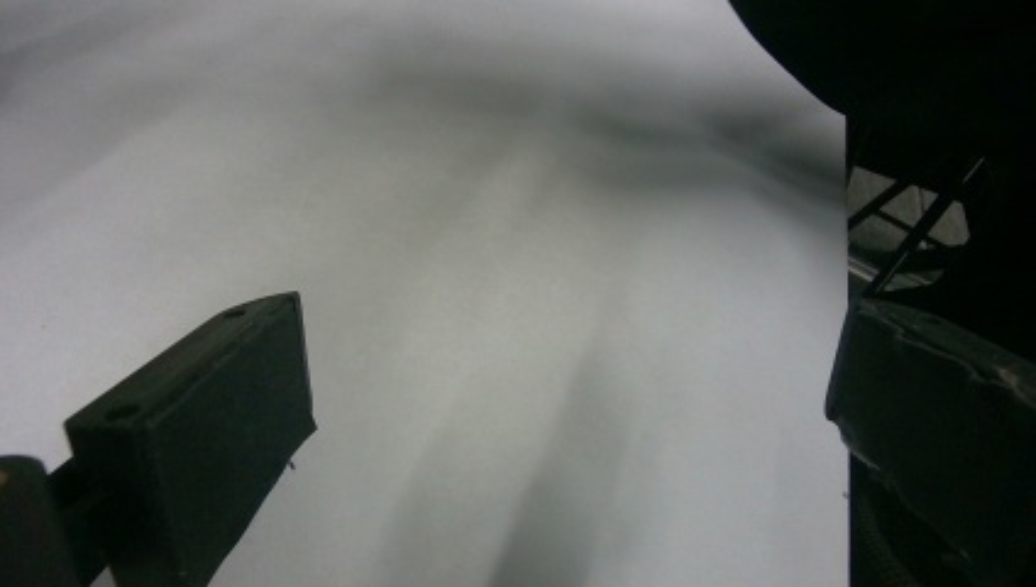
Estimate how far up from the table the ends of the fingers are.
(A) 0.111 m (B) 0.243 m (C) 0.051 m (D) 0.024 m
(C) 0.051 m
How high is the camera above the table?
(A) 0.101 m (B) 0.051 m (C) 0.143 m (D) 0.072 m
(C) 0.143 m
